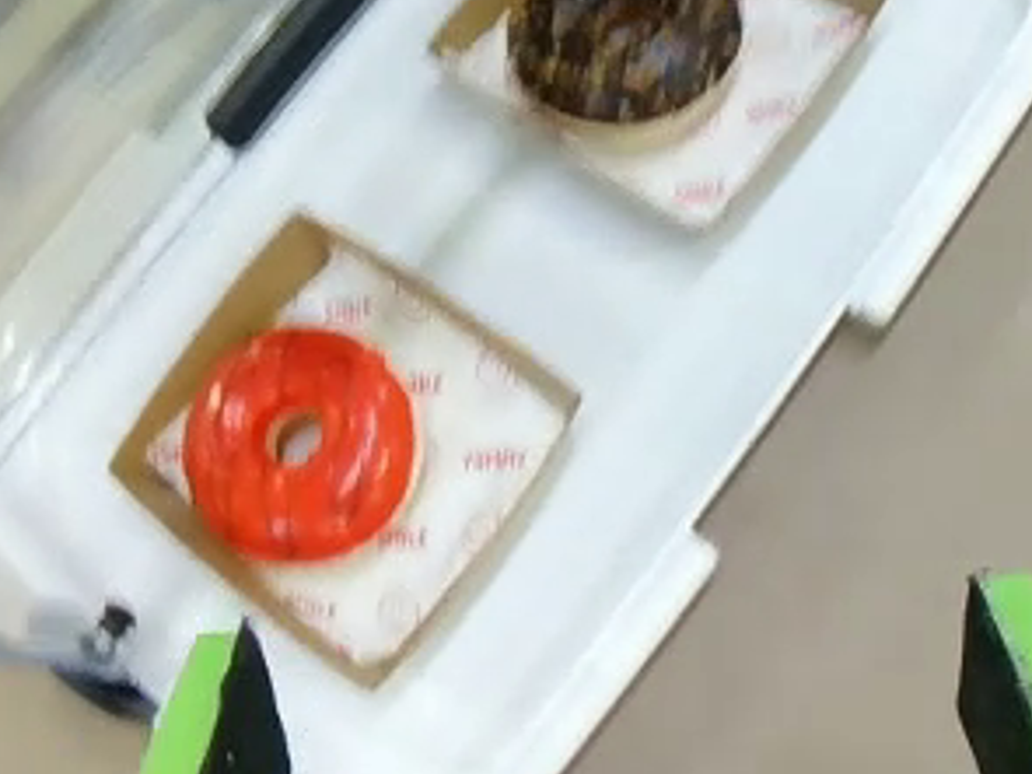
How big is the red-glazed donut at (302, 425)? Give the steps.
Actual size ≈ 8.5 cm
Edge pixels: (299, 327), (299, 558)
Apparent size = 558 - 327 = 231 px
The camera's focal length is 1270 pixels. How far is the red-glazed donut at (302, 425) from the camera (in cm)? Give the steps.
Distance = focal length × actual size / apparent size = 1270 × 8.5 / 231 = 46.7 cm
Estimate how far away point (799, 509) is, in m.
0.444
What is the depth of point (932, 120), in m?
0.474
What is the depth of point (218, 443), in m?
0.450
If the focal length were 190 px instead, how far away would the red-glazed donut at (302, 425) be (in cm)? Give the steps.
Distance = focal length × actual size / apparent size = 190 × 8.5 / 231 = 7.0 cm
